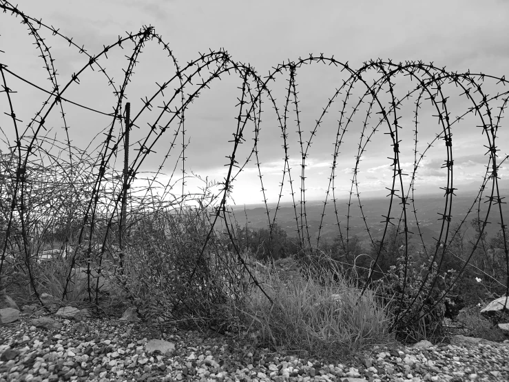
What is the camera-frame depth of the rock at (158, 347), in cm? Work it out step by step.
Edge pixels: (144, 345), (175, 347)
True span parallel to the image plane: about 23.8 cm
Apparent span = sqrt((175 - 144)^2 + (347 - 345)^2) = 31 px
Focal length: about 320 px
Depth = focal length * true span / apparent span = 320 * 23.8 / 31 = 245.7 cm
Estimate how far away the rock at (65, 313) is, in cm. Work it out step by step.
Edge pixels: (56, 311), (80, 315)
True span parallel to the image plane: about 21.8 cm
Apparent span = sqrt((80 - 56)^2 + (315 - 311)^2) = 24 px
Depth = focal length * true span / apparent span = 320 * 21.8 / 24 = 290.7 cm
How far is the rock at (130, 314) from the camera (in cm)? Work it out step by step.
Edge pixels: (119, 318), (138, 318)
True span parallel to the image plane: about 17.2 cm
Apparent span = 138 - 119 = 19 px
Depth = focal length * true span / apparent span = 320 * 17.2 / 19 = 289.7 cm
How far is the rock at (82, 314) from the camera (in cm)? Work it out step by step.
Edge pixels: (74, 315), (91, 315)
True span parallel to the image plane: about 15.1 cm
Apparent span = 91 - 74 = 17 px
Depth = focal length * true span / apparent span = 320 * 15.1 / 17 = 284.2 cm
